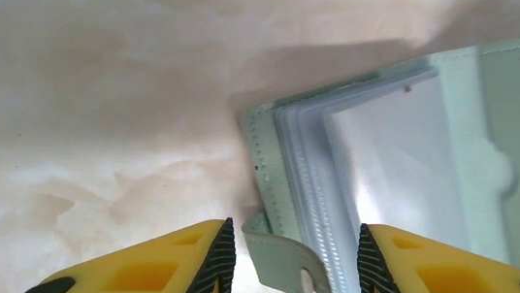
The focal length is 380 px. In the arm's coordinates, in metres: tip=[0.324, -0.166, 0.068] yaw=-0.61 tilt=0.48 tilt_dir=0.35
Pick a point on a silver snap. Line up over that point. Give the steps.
Silver snap: pixel (308, 285)
Spot straight below the gripper: (256, 181)
Gap right in the picture ≈ 0.010 m
Gap up in the picture ≈ -0.026 m
Picture right, in the arm's axes = (cos(yaw), sin(yaw)) = (cos(-0.61), sin(-0.61)) = (0.820, -0.573)
Picture up, in the arm's axes = (-sin(yaw), cos(yaw)) = (0.573, 0.820)
Move = gap right * picture right + gap up * picture up = 0.010 * (0.820, -0.573) + (-0.026) * (0.573, 0.820) = (-0.007, -0.027) m
Target = tip + move = (0.324, -0.166) + (-0.007, -0.027) = (0.317, -0.193) m
Length of the move = sqrt((-0.007)^2 + (-0.027)^2) = 0.028 m
Already lined up (within 0.02 m)? 0.028 >= 0.02, so no
